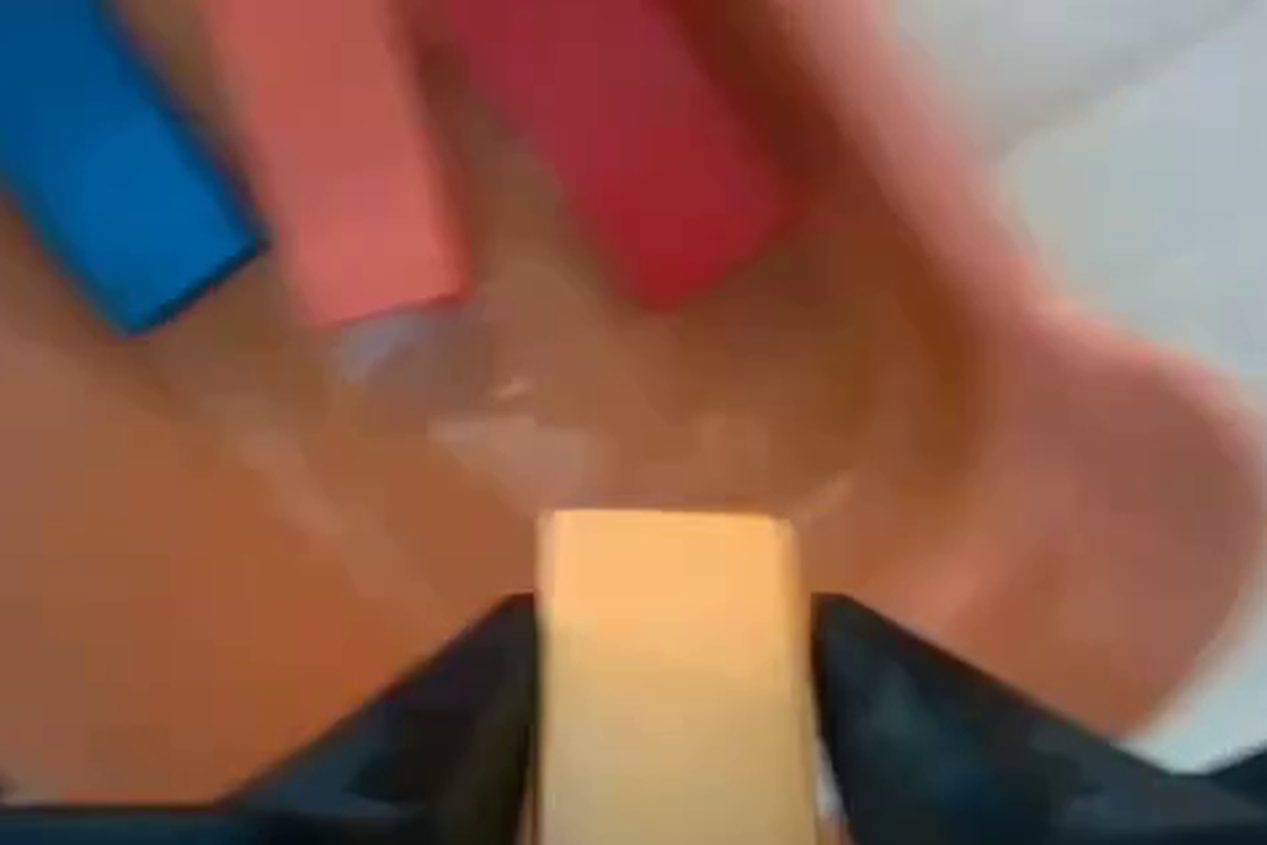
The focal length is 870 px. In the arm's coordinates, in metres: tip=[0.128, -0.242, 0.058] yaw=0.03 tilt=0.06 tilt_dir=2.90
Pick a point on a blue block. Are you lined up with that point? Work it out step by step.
Blue block: at (30, 67)
Where the gripper would land: (683, 638)
Offset right in the picture ≈ -0.115 m
Offset up in the picture ≈ 0.075 m
Picture right, in the arm's axes = (cos(yaw), sin(yaw)) = (cos(0.03), sin(0.03)) = (1.000, 0.030)
Picture up, in the arm's axes = (-sin(yaw), cos(yaw)) = (-0.030, 1.000)
Move = offset right × picture right + offset up × picture up = -0.115 × (1.000, 0.030) + 0.075 × (-0.030, 1.000) = (-0.117, 0.072) m
New position = tip + move = (0.128, -0.242) + (-0.117, 0.072) = (0.011, -0.170) m
Length of the move = √((-0.117)² + 0.072²) = 0.137 m
Lined up (within 0.02 m)? 0.137 ≥ 0.02, so no
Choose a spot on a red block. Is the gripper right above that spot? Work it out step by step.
Red block: at (588, 70)
Where the gripper would land: (683, 638)
Offset right in the picture ≈ -0.016 m
Offset up in the picture ≈ 0.074 m
Picture right, in the arm's axes = (cos(yaw), sin(yaw)) = (cos(0.03), sin(0.03)) = (1.000, 0.030)
Picture up, in the arm's axes = (-sin(yaw), cos(yaw)) = (-0.030, 1.000)
Move = offset right × picture right + offset up × picture up = -0.016 × (1.000, 0.030) + 0.074 × (-0.030, 1.000) = (-0.018, 0.074) m
New position = tip + move = (0.128, -0.242) + (-0.018, 0.074) = (0.110, -0.168) m
Length of the move = √((-0.018)² + 0.074²) = 0.076 m
Lined up (within 0.02 m)? 0.076 ≥ 0.02, so no
